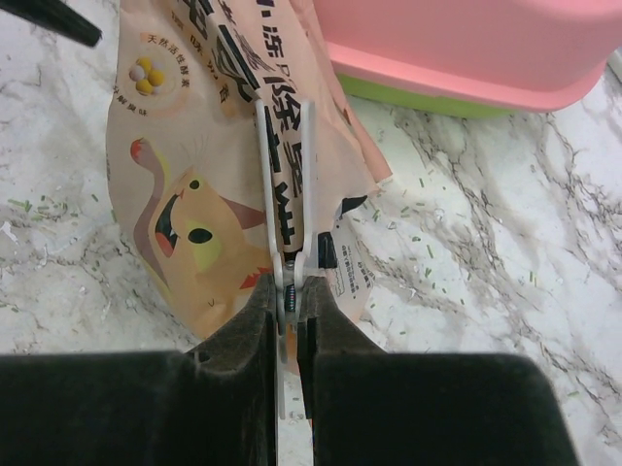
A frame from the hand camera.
camera depth of the spot at (93, 103): 28.8 centimetres
proximity winner the spot at (477, 374) vs the spot at (320, 120): The spot at (477, 374)
less depth (the spot at (553, 371) vs the spot at (215, 74)): The spot at (553, 371)
